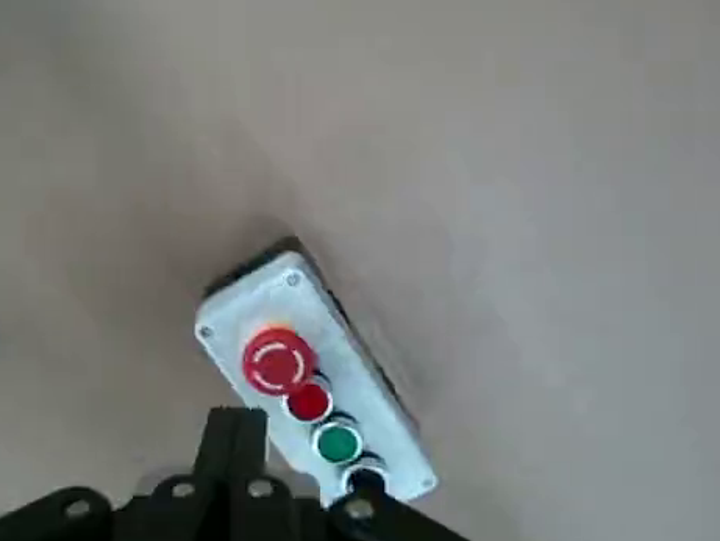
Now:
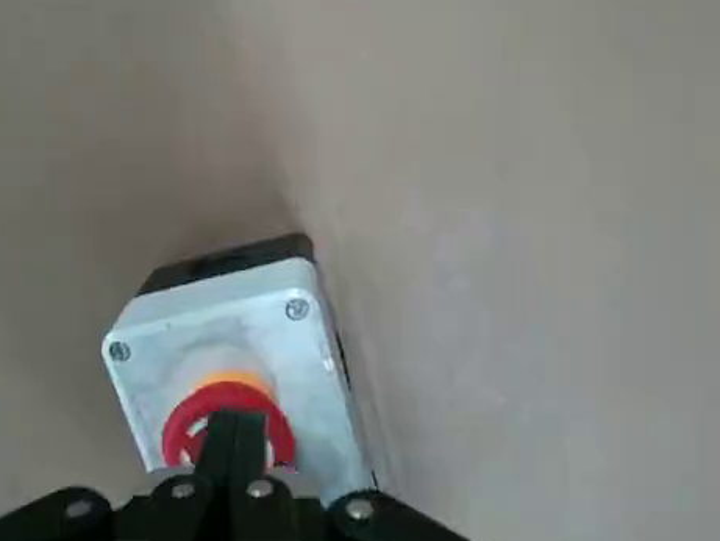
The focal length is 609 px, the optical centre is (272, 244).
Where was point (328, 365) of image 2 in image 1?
[327, 309]
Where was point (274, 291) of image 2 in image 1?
[279, 274]
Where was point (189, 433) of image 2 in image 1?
[256, 361]
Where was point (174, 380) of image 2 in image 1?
[240, 338]
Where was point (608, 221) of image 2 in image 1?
[474, 173]
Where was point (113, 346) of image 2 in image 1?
[202, 330]
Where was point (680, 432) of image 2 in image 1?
[568, 289]
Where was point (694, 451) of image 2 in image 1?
[582, 299]
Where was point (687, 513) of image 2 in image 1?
[594, 341]
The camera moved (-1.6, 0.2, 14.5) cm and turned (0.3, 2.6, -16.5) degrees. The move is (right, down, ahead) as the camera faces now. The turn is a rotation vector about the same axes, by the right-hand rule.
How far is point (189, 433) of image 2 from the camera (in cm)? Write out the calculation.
Match in image 1: (256, 361)
Lens distortion: small
Corrected for the turn = (256, 361) rotated by (-0.3, -2.6, 16.5) degrees = (195, 351)
Shift in y = 351 − 433 = -82 px
Pixels from centre = 351 − 244 = 107 px
Depth = (focal length × move down − pixels from centre × move ahead) ÷ shift = (609 × 0.2 − 107 × 14.5) ÷ (-82) = (121.8 − 1551.5) ÷ (-82) = -1429.7 ÷ (-82) = 17.4 cm
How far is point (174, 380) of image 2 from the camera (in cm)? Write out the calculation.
Match in image 1: (240, 338)
Lens distortion: small
Corrected for the turn = (240, 338) rotated by (-0.3, -2.6, 16.5) degrees = (187, 325)
Shift in y = 325 − 380 = -55 px
Pixels from centre = 325 − 244 = 81 px
Depth = (focal length × move down − pixels from centre × move ahead) ÷ shift = (609 × 0.2 − 81 × 14.5) ÷ (-55) = (121.8 − 1174.5) ÷ (-55) = -1052.7 ÷ (-55) = 19.1 cm
